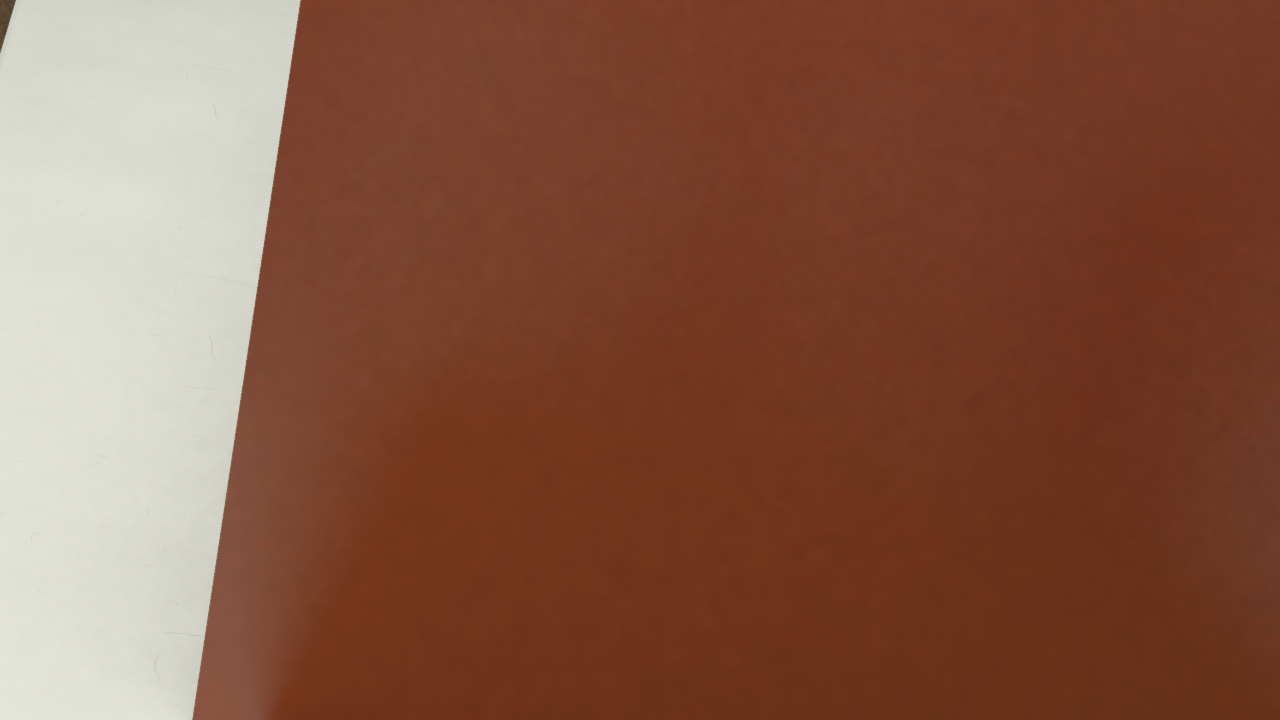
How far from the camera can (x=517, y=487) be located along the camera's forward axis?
39.8 centimetres

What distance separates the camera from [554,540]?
0.40 m

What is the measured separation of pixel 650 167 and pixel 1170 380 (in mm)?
106

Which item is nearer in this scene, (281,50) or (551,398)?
(551,398)

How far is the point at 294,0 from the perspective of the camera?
87.4 cm

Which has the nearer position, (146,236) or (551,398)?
(551,398)

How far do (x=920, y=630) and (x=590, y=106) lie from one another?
0.13 meters

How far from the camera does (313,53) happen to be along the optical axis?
1.185ft

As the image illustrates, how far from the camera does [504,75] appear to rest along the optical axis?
14.28 inches

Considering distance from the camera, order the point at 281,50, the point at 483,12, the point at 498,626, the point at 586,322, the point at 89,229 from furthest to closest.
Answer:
the point at 281,50, the point at 89,229, the point at 498,626, the point at 586,322, the point at 483,12

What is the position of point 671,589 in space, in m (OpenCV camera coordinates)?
(0.006, 0.045, 0.408)

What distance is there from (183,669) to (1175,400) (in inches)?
8.40

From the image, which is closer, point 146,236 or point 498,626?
point 498,626

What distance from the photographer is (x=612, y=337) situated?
384 mm

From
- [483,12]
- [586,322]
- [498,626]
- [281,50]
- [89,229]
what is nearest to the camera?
[483,12]

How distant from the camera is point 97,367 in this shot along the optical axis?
1.806 ft

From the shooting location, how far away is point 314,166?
37.0cm

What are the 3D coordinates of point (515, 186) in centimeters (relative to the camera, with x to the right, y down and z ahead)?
(-2.2, -3.1, 37.2)

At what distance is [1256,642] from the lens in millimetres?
411

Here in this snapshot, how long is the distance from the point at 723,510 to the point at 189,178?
336mm

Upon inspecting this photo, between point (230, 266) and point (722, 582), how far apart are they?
269mm

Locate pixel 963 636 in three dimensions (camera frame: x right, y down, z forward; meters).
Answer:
(0.065, 0.055, 0.412)

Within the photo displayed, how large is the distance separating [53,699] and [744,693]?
0.14m
